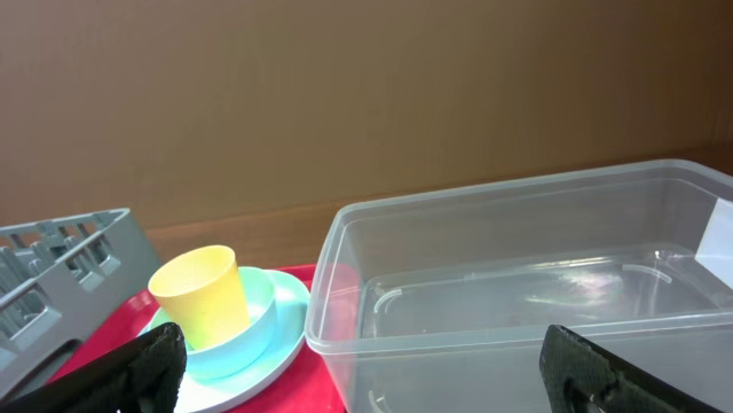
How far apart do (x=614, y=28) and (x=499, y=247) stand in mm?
373

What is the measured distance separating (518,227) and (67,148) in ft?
2.398

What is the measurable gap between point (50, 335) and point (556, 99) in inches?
27.13

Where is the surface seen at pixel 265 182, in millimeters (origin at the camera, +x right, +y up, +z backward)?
(-170, 39, -645)

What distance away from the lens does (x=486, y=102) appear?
559mm

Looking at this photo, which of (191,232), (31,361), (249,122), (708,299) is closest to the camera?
(708,299)

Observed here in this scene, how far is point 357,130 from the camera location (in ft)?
1.939

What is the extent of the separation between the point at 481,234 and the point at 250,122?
1.340ft

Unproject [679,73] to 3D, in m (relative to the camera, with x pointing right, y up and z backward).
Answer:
(0.451, 0.187, -0.524)

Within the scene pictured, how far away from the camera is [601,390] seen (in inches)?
2.84

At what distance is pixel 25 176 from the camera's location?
67.0 cm

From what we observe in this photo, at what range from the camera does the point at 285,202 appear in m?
0.658

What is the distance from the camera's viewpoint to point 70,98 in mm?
597

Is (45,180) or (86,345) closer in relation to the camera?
(86,345)

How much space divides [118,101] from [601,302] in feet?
2.327

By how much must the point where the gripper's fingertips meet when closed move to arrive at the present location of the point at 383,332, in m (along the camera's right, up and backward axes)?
(0.019, -0.084, -0.252)

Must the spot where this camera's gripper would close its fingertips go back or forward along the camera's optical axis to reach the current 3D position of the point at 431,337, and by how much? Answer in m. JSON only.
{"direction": "forward", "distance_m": 0.108}

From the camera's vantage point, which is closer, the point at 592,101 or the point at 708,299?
the point at 708,299

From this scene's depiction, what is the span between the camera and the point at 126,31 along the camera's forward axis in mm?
543

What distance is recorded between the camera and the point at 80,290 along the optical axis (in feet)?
1.333

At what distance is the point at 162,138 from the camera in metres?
0.619

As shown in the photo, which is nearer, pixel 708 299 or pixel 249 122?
pixel 708 299

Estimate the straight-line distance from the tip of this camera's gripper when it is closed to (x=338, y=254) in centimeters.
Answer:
21.9

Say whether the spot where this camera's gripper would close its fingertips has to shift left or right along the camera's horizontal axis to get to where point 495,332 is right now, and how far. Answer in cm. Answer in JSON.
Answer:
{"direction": "right", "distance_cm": 7.1}

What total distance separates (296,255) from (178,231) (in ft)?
0.935

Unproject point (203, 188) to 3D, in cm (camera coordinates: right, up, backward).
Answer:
(-28.3, 2.9, -65.7)

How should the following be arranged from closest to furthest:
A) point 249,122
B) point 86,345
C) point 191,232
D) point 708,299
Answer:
point 708,299 < point 86,345 < point 249,122 < point 191,232
